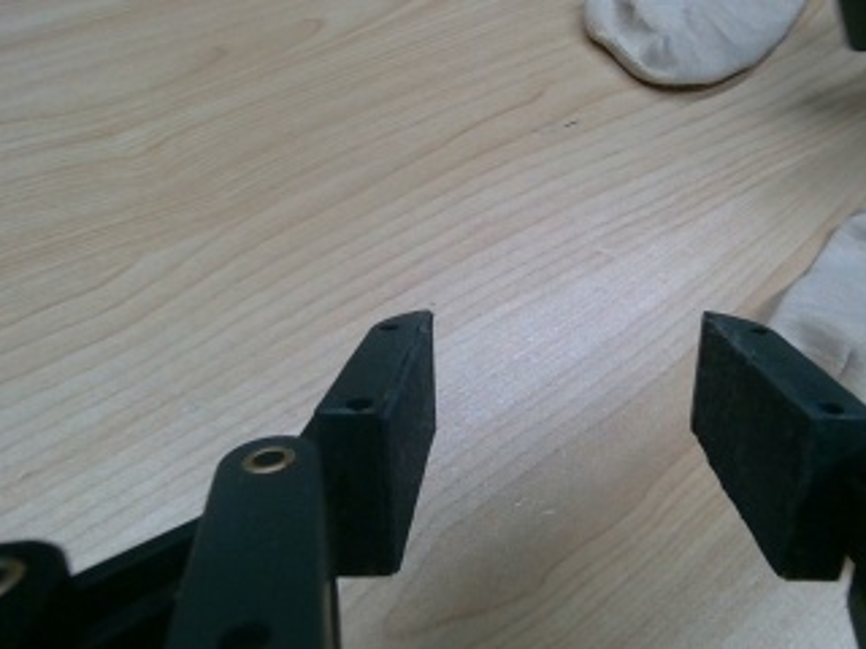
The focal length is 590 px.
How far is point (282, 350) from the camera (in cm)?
16.2
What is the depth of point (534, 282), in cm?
18.0
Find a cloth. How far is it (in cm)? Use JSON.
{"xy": [683, 41], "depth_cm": 24.3}
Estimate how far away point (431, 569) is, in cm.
13.3
